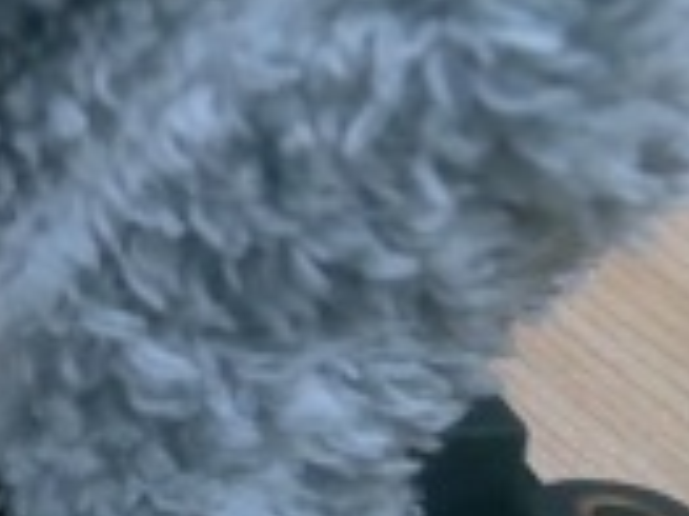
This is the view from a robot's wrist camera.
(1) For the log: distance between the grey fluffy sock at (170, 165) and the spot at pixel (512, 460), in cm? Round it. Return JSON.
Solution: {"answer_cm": 3}
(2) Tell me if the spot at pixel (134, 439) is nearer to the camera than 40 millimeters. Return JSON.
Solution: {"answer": false}
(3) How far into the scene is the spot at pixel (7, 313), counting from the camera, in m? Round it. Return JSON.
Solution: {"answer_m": 0.07}
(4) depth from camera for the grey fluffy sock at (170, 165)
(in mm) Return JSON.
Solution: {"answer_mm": 63}
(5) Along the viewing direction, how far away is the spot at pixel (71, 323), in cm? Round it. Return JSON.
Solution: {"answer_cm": 7}
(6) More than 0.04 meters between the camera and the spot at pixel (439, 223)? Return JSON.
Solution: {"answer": true}
